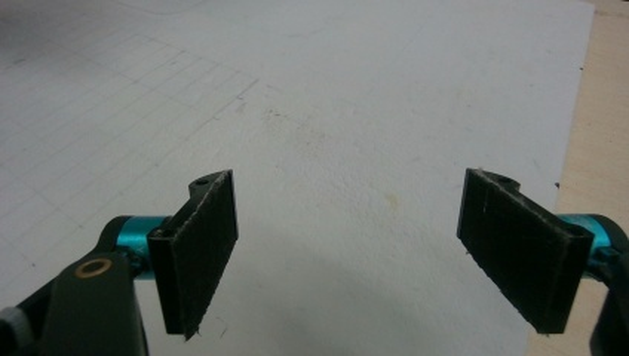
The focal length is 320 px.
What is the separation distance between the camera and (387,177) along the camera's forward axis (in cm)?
17.7

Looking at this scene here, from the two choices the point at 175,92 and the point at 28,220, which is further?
the point at 175,92

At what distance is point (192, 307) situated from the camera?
0.231ft

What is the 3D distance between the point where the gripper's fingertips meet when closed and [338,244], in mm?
47

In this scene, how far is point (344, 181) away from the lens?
0.175 meters

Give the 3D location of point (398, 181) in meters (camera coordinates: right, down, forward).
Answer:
(0.046, 0.002, 0.174)

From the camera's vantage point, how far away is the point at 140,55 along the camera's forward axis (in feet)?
0.851

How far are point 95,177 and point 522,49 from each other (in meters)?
0.315

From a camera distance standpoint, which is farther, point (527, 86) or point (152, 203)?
point (527, 86)

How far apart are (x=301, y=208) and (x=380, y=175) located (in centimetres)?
4.7

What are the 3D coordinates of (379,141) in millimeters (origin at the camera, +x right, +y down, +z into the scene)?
(39, -21, 193)

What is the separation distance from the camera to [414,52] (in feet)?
0.830

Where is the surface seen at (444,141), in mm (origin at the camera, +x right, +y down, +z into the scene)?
(78, -21, 192)

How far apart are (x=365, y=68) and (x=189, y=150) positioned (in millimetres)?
139

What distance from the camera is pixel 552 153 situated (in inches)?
7.29

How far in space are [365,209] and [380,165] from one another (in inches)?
1.23

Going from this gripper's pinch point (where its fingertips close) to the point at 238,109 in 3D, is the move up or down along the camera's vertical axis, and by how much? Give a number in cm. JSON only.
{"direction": "up", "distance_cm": 5.2}

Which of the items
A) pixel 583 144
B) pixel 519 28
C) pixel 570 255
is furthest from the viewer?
pixel 519 28

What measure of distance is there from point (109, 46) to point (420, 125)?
0.855ft

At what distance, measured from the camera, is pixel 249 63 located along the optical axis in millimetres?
248

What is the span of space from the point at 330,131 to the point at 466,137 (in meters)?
0.082

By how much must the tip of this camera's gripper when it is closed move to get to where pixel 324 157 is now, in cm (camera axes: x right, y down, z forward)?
(-0.3, -1.8, 7.4)

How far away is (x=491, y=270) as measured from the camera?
0.283 feet

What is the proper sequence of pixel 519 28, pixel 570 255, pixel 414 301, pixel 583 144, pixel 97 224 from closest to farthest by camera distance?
1. pixel 570 255
2. pixel 414 301
3. pixel 97 224
4. pixel 583 144
5. pixel 519 28

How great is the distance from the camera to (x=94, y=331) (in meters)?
0.047

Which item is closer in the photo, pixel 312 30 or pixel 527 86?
pixel 527 86

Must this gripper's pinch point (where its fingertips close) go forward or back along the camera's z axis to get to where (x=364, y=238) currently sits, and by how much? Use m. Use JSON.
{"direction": "forward", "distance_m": 0.042}
